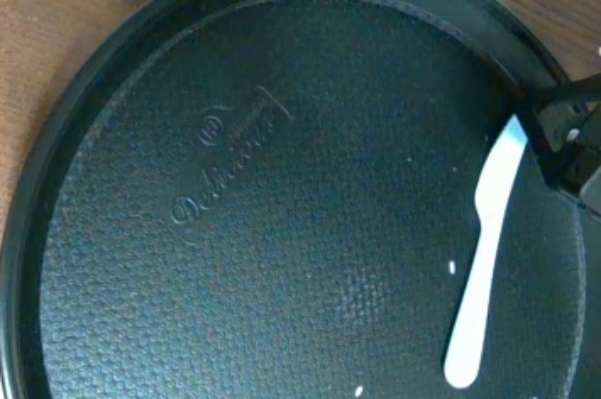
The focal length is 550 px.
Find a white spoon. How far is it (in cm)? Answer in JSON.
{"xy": [508, 149], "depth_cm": 32.4}
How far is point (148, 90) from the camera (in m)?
0.26
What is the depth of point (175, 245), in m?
0.26
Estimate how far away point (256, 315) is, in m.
0.27
